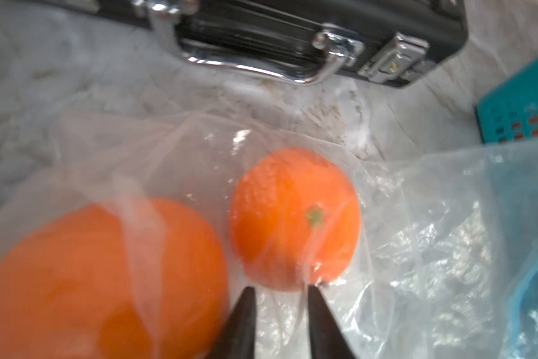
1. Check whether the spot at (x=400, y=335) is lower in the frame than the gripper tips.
Yes
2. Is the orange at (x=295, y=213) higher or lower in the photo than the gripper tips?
Higher
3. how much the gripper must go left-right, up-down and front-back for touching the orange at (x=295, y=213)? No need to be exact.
Right 6 millimeters / up 26 millimeters / forward 22 millimeters
